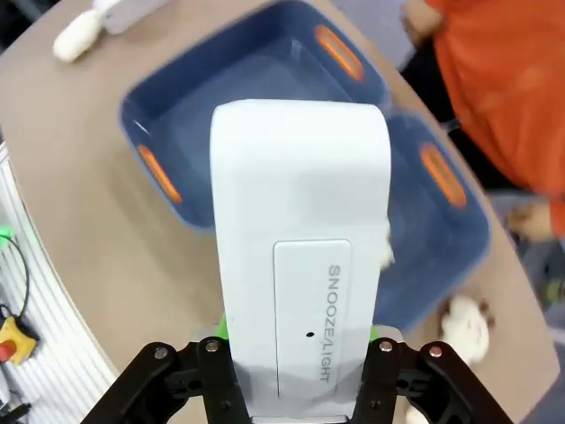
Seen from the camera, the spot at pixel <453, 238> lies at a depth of 40.3 cm.
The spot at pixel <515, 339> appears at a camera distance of 41.3 cm.
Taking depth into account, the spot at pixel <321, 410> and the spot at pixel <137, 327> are 37.3 cm apart.
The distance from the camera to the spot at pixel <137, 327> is 39.7 cm.
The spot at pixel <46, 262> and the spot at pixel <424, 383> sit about 70.0 cm from each other.
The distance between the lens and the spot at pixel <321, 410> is 10.3 cm.
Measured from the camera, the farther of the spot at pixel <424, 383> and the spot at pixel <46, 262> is the spot at pixel <46, 262>.
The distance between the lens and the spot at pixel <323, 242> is 8.2 cm.
